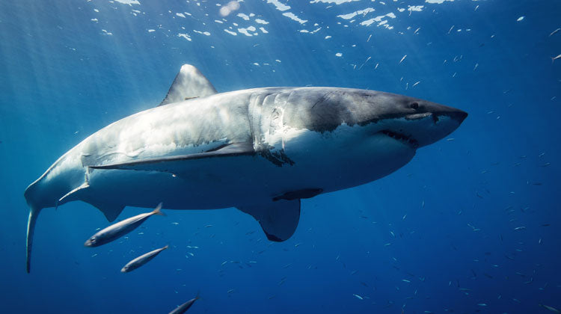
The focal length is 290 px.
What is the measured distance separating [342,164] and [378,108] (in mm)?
501

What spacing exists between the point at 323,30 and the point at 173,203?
17323 millimetres

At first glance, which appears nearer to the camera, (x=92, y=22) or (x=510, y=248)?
(x=92, y=22)

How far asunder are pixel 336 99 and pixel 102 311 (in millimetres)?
44307

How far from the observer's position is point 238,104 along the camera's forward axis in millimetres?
2807

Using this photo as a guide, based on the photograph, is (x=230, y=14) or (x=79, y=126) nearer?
(x=230, y=14)

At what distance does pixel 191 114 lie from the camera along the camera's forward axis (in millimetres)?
3051

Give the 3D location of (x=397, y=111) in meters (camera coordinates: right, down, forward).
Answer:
(0.83, -0.32, 2.02)

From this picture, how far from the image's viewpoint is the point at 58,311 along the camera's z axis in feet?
101

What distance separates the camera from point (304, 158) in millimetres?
2248

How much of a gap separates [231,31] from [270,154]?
17761mm

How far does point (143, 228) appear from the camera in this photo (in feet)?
74.1

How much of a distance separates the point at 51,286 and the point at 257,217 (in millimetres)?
53938

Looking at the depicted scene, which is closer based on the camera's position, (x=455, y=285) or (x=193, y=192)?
(x=193, y=192)

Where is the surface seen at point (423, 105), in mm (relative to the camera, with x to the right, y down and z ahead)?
(1013, -368, 2029)

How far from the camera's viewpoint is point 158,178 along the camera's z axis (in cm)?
298

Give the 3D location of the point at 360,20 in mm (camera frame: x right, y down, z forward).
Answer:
(4813, -8248, 17344)

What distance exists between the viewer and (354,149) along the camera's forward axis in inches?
83.9

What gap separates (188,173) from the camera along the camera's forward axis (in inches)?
98.4

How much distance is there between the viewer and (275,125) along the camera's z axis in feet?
7.73

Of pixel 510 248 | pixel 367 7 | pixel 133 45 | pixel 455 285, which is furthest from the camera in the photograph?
pixel 510 248

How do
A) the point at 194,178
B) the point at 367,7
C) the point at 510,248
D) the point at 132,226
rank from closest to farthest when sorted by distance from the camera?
the point at 194,178 → the point at 132,226 → the point at 367,7 → the point at 510,248

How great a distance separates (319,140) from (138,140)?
2266mm
